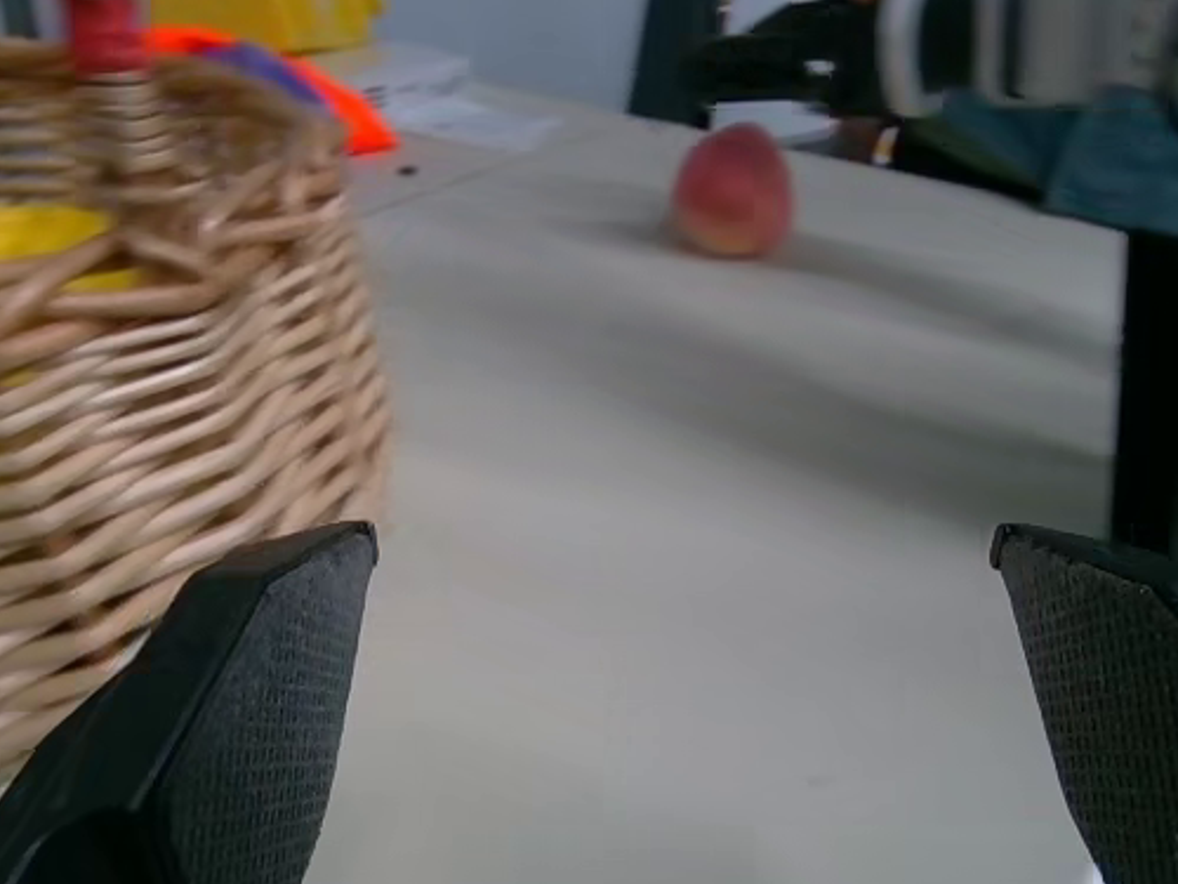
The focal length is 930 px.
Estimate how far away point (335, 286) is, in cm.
21.5
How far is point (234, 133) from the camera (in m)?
0.267
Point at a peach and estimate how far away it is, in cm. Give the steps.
Location: (733, 192)
Endpoints: (731, 126), (731, 258)
Size in pixels = 258 - 126 = 132 px
Physical size ≈ 7.0 cm
Depth = focal length · physical size / size in pixels = 930 · 7.0 / 132 = 49.3 cm
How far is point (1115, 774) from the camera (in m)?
0.080
